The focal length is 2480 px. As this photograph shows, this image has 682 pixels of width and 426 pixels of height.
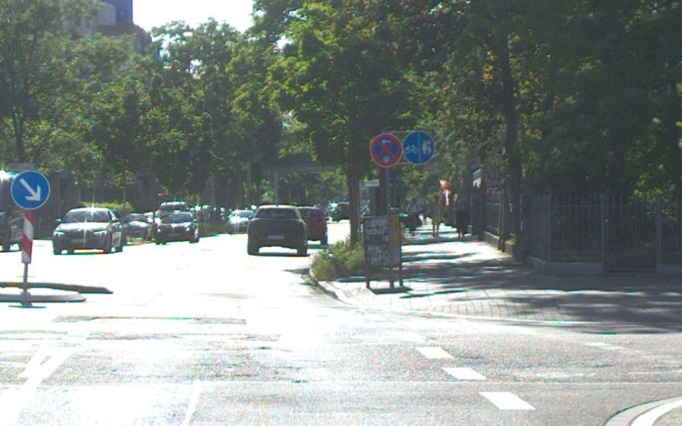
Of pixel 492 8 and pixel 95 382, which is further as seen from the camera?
pixel 492 8

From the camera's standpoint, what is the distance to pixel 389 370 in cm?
2105

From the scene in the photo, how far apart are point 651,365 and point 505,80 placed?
132 ft

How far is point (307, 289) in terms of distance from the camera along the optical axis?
43068 millimetres

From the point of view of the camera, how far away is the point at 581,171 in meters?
50.8

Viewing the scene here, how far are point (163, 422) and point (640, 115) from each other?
29638 millimetres

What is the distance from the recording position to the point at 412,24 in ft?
187

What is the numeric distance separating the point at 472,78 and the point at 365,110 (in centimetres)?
258

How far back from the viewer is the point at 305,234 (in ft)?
248

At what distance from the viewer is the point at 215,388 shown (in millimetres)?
19145

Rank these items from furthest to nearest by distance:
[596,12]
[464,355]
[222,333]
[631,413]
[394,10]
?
[394,10], [596,12], [222,333], [464,355], [631,413]

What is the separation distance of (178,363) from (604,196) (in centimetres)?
2876

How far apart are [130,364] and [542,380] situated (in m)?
3.81

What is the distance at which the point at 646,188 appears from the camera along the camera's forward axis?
5092 cm

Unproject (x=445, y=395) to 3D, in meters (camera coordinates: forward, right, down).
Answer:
(18.55, 0.78, 1.35)

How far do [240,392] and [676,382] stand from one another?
3.80 metres

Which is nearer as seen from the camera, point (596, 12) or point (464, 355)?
point (464, 355)

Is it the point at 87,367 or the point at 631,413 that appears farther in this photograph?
the point at 87,367

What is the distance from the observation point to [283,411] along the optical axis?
56.5 ft

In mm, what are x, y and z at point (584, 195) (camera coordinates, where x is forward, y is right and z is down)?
(50381, 4913, -357)

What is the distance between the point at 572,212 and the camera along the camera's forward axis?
5098 centimetres

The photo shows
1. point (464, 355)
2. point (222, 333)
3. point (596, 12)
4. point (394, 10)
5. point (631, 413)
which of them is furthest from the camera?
point (394, 10)

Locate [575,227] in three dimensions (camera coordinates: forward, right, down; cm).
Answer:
(4518, 424, 26)
